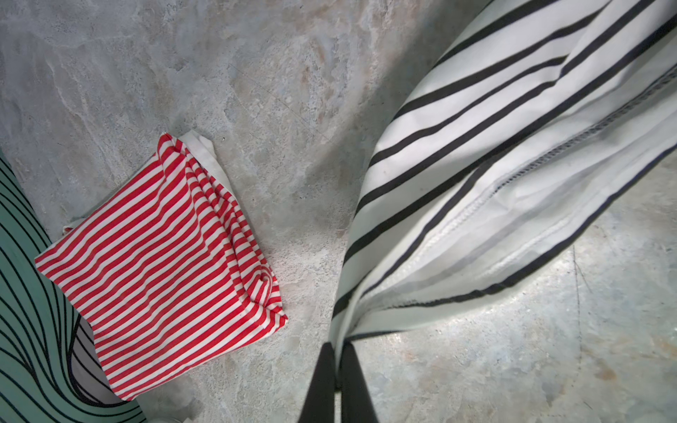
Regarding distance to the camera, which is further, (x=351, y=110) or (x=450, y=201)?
(x=351, y=110)

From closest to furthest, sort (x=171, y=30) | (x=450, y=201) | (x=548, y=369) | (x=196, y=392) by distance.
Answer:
(x=450, y=201)
(x=548, y=369)
(x=171, y=30)
(x=196, y=392)

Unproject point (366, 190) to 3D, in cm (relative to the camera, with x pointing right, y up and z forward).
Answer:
(2.1, 1.5, 15.2)

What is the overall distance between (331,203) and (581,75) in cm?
17.6

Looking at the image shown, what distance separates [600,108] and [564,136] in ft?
0.084

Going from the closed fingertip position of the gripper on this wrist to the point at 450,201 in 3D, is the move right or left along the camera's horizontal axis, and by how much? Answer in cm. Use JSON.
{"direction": "right", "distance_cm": 6.9}

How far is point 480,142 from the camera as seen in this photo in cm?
14.9

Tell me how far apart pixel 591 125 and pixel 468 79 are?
7.5cm

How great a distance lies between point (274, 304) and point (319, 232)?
0.240ft

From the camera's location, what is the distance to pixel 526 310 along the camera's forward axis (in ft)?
0.589

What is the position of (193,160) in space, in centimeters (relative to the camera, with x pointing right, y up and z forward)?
(-12.0, 4.4, 20.3)

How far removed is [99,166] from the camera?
24.9 cm

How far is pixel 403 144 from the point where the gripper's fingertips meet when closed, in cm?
11.7

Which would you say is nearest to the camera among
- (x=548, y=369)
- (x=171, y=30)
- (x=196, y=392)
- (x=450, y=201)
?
(x=450, y=201)

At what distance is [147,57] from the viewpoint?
0.223 m

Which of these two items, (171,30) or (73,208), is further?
(73,208)

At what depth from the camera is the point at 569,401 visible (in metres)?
0.180

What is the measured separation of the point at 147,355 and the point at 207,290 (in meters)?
0.100

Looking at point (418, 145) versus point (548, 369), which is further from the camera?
point (548, 369)

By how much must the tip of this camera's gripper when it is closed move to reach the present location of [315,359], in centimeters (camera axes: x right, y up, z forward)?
(-1.7, -7.3, 12.7)

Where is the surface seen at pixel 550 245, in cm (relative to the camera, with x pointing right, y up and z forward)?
(13.5, -1.7, 14.8)

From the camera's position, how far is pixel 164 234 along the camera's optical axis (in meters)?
0.215

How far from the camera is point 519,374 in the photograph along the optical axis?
0.609 feet

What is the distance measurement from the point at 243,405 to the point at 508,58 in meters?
0.349

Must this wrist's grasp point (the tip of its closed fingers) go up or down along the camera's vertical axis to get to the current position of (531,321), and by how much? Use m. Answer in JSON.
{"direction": "down", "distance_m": 0.024}

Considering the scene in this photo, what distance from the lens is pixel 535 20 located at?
0.137m

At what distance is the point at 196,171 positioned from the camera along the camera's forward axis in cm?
20.3
